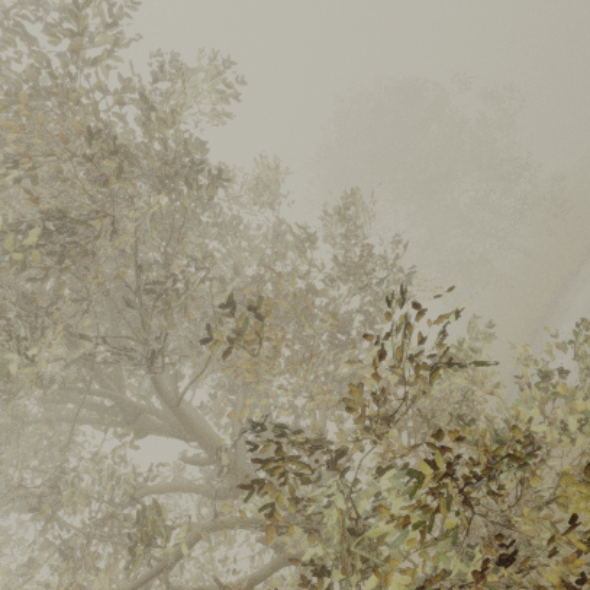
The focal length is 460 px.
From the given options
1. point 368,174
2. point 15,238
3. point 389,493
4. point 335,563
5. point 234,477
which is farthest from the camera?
point 368,174

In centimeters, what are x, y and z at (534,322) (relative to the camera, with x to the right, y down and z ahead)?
(1217, 143, 2429)

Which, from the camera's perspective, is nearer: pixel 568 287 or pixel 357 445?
pixel 357 445

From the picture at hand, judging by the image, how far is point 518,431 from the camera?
2.99 meters

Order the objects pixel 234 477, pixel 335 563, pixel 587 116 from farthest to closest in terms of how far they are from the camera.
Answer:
pixel 587 116, pixel 234 477, pixel 335 563

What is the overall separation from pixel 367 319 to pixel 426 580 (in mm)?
5705

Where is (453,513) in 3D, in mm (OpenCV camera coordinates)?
(3478, 4856, 10320)

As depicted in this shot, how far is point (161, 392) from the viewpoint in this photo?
645 centimetres

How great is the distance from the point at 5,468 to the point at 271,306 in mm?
4571

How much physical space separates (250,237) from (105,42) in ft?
18.4

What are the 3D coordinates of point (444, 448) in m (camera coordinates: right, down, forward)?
(1.03, 1.07, 3.25)

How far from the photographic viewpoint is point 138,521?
4637mm

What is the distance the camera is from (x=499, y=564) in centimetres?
291

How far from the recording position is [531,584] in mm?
3183

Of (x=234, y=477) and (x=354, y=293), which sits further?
(x=234, y=477)

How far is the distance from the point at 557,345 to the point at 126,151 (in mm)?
7292

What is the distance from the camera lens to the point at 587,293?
70.8ft

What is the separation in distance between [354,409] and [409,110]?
101 feet

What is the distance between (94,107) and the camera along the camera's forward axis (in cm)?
467

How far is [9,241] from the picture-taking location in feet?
13.0

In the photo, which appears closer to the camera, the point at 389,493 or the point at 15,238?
the point at 15,238
